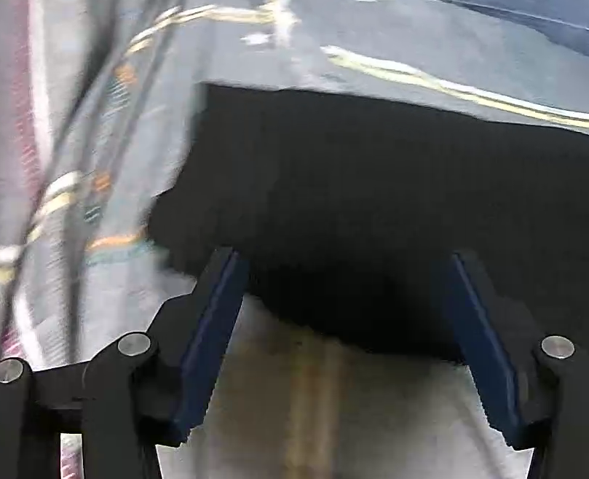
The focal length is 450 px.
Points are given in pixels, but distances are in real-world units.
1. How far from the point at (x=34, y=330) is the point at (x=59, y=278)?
About 28 millimeters.
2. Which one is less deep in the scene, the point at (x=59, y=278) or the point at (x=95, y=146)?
The point at (x=59, y=278).
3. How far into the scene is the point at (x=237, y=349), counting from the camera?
About 196 millimeters.
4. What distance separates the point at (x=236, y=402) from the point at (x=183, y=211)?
About 90 millimeters.
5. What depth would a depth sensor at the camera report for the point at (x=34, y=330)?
About 179 millimeters.
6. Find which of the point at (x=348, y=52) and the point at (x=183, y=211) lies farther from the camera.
The point at (x=348, y=52).
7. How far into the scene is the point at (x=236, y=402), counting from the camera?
About 185 millimeters.
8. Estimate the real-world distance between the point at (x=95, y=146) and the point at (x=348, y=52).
About 189 millimeters.
